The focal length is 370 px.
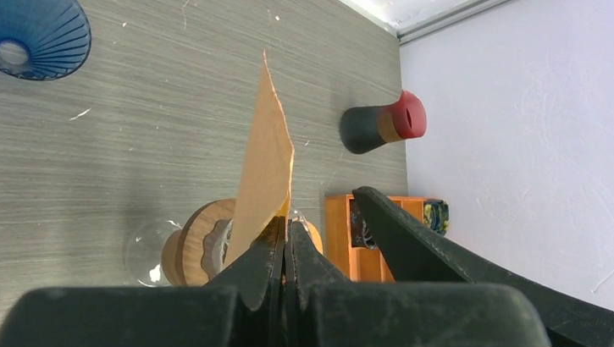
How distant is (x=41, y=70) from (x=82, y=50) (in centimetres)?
4.0

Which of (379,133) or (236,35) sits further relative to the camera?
(379,133)

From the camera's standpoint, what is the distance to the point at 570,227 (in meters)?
0.680

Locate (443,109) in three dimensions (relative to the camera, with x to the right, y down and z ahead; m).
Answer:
(0.311, -0.146, 0.859)

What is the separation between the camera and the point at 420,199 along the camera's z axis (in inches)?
30.51

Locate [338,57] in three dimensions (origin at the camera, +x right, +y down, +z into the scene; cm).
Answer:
(5.9, -22.4, 71.5)

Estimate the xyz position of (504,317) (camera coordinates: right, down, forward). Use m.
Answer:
(0.018, 0.013, 0.033)

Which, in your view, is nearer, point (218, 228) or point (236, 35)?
point (218, 228)

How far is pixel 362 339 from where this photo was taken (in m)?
0.031

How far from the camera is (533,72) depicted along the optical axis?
0.742 m

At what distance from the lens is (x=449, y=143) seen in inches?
33.18

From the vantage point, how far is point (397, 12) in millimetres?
847

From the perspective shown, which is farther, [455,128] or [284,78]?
[455,128]

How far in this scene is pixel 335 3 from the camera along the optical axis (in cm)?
73.1

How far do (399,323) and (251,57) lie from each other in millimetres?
563

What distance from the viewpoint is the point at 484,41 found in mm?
811

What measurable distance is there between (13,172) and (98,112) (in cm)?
10.1

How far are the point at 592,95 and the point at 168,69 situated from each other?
2.352 feet

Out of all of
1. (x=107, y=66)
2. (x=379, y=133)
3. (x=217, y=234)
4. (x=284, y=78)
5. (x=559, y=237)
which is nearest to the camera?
(x=217, y=234)

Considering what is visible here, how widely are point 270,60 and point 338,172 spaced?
227mm

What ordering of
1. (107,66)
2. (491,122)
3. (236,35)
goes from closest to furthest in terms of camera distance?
(107,66)
(236,35)
(491,122)

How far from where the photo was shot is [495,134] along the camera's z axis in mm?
779

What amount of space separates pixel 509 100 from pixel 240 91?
1.839 ft
